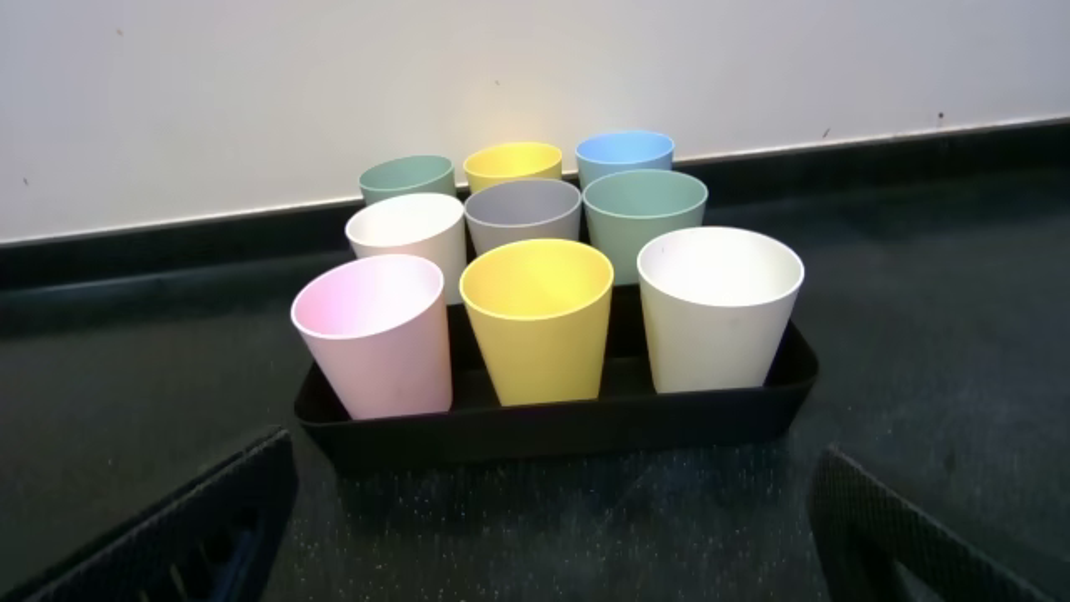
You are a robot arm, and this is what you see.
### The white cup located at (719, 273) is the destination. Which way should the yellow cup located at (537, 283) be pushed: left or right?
right

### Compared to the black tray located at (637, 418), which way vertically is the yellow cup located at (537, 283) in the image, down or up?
up

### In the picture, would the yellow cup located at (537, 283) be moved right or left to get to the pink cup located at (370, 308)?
left

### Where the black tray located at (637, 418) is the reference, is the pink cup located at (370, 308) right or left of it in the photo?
left

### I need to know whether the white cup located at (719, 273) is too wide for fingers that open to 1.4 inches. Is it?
yes

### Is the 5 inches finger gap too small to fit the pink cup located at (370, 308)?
no

